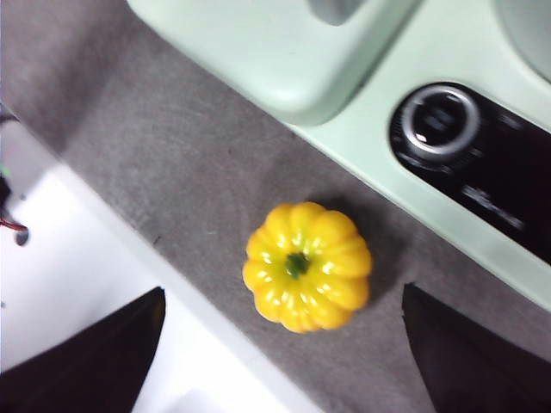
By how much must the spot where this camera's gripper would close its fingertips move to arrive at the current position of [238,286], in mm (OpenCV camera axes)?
(-34, 33, 174)

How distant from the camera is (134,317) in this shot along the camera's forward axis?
101mm

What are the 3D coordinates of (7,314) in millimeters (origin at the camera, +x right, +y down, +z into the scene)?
(-264, 105, 372)

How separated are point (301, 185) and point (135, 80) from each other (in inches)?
7.25

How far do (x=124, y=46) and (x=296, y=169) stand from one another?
205 mm

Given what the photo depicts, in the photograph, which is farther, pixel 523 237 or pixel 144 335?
pixel 523 237

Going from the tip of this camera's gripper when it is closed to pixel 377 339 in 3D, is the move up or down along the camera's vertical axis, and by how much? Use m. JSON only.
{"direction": "down", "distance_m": 0.060}

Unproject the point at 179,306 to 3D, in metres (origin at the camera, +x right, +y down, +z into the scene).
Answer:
(-0.083, 0.082, 0.313)

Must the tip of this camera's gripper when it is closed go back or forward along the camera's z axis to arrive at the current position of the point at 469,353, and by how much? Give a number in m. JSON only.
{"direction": "back", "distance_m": 0.040}

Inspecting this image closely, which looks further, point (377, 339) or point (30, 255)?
point (30, 255)

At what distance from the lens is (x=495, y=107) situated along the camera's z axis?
0.20m

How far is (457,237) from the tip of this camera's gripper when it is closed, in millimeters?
116

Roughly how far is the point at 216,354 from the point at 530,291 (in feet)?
0.71

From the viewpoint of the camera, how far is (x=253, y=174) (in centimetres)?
30.0

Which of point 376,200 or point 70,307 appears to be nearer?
point 376,200

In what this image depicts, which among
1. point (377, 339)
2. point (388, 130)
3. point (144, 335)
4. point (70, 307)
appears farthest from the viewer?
point (70, 307)

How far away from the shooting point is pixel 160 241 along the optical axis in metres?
0.32

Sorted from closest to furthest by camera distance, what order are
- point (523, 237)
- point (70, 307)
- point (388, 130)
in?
point (523, 237) < point (388, 130) < point (70, 307)

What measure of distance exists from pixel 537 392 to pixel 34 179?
1.390 feet

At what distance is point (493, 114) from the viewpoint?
0.641ft

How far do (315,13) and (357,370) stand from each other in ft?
0.73

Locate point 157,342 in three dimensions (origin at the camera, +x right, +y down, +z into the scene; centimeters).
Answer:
(-3.7, 4.1, 11.7)

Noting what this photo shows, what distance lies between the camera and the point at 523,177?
18.8 cm

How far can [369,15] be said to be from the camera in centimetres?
19.1

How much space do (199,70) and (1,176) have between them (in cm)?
23.5

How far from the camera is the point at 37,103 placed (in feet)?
1.27

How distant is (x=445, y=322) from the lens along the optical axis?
3.71 inches
